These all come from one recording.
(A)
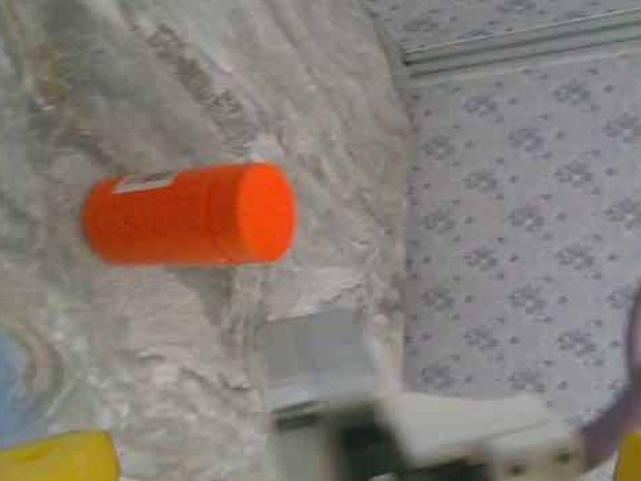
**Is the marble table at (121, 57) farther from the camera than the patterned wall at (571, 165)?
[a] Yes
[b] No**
b

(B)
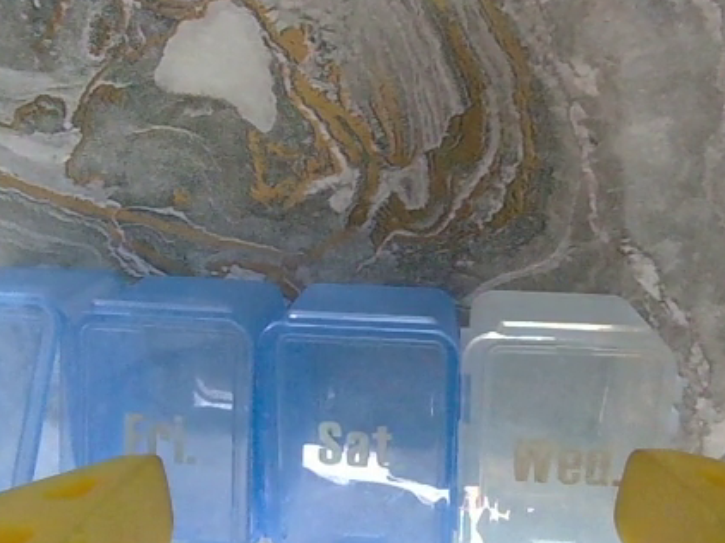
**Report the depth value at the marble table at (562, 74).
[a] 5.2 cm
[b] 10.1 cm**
b

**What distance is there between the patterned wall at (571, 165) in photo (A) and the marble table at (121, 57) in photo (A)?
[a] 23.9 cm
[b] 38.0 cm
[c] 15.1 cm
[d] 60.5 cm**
d

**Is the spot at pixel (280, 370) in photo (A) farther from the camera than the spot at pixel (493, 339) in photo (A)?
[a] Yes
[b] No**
b

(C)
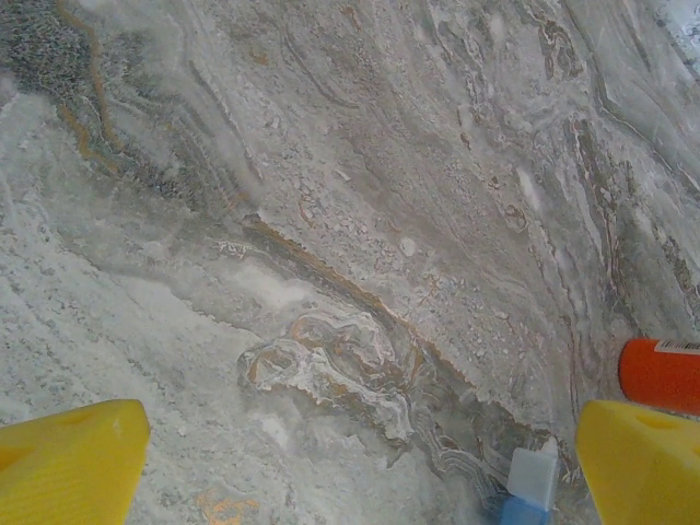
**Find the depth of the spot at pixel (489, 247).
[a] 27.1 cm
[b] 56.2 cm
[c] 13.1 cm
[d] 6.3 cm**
a

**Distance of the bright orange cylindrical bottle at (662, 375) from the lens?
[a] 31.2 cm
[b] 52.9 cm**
a

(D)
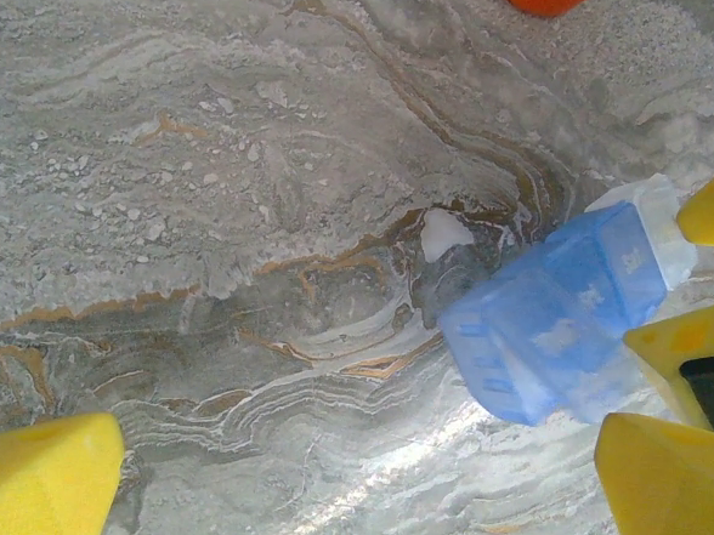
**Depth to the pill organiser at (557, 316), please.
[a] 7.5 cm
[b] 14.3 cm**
b

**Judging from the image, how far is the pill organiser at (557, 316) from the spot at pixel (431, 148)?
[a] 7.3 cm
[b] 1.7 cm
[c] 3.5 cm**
a

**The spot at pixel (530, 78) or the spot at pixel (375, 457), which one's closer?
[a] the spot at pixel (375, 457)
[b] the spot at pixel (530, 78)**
a

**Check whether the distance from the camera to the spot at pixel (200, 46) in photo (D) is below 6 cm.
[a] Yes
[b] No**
b

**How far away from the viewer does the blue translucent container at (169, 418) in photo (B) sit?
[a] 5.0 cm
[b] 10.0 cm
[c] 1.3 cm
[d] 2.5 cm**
b

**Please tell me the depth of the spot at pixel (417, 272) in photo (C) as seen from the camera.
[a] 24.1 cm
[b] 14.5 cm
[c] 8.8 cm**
a

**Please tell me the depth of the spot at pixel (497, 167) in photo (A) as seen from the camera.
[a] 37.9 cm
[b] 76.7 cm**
b

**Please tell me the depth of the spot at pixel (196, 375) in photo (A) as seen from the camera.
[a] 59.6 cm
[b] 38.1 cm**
b

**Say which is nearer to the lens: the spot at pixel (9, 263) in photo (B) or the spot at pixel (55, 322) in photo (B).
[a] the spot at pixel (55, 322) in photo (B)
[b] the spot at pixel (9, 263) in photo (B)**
a

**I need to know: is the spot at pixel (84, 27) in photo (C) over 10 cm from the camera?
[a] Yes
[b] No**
a

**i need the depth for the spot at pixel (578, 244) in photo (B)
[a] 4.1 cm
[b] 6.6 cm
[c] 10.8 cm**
c

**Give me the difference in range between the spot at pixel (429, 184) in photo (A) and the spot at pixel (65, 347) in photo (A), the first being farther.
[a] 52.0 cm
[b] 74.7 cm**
a

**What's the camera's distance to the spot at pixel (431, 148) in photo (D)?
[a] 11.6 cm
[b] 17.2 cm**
b

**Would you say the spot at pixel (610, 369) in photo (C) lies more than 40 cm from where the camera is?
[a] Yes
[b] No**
b

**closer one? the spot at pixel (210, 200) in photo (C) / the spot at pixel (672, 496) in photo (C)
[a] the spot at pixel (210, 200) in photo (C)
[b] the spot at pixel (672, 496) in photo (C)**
b

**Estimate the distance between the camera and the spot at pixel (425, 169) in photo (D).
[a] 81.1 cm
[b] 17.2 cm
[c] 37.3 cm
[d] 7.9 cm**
b

